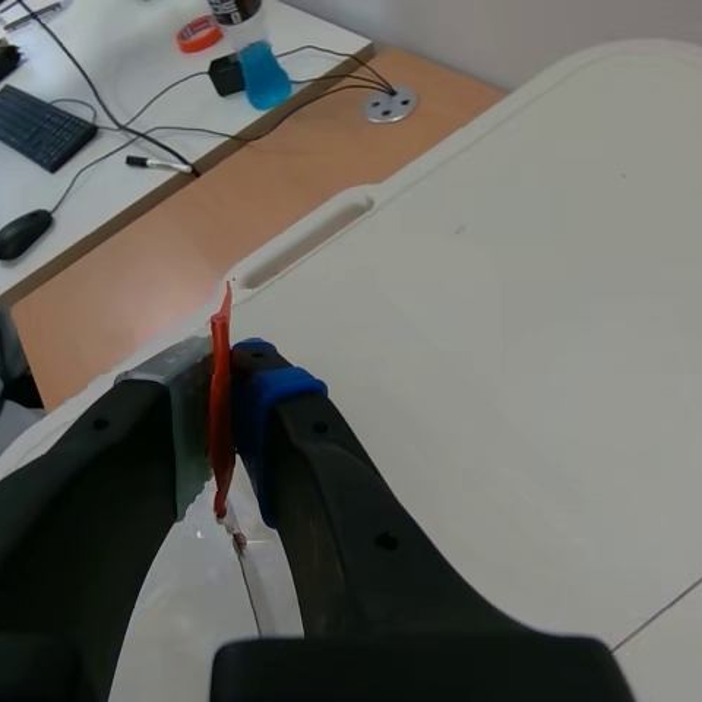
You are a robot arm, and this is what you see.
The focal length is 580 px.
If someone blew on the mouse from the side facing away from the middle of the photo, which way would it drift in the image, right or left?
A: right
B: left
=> A
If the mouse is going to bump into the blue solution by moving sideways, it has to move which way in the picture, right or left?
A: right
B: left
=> A
